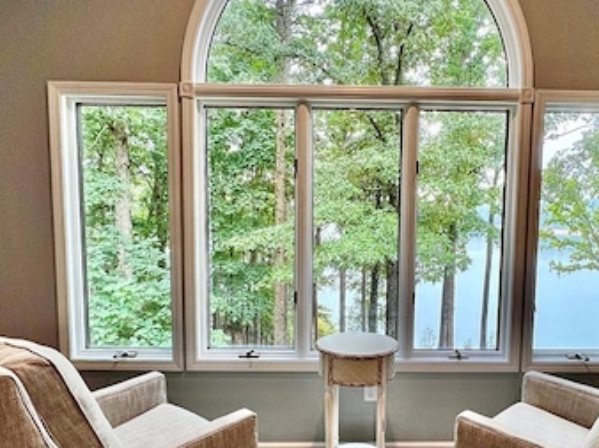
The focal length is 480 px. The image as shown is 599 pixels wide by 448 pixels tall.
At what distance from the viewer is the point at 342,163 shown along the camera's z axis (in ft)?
8.61

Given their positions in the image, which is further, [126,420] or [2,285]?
[2,285]

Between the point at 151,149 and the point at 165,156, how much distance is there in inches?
3.8

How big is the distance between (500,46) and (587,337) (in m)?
1.68

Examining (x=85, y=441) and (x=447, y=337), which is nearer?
(x=85, y=441)

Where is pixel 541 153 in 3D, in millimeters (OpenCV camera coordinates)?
(1280, -367, 2389)

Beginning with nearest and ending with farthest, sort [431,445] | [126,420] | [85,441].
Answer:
[85,441]
[126,420]
[431,445]

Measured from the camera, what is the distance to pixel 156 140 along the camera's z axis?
106 inches

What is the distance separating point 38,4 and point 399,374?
8.64 ft

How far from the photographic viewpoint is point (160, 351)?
2.68 metres

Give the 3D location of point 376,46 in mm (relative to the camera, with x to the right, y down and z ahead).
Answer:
(434, -942, 2599)

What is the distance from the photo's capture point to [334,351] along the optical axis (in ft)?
6.66

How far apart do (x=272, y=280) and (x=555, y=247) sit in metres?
1.57

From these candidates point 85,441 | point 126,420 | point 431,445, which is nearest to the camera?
point 85,441

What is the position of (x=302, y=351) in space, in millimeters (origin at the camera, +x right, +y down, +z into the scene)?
(31, 716, 2613)

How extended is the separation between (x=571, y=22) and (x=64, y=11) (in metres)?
2.55

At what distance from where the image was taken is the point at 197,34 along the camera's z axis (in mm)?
2554

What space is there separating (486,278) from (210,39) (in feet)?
6.46

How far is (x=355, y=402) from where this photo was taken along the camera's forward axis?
251 centimetres

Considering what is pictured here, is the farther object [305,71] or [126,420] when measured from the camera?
[305,71]

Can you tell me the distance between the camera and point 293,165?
263 cm

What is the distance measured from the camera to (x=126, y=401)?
2.11 meters

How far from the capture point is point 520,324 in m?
2.42
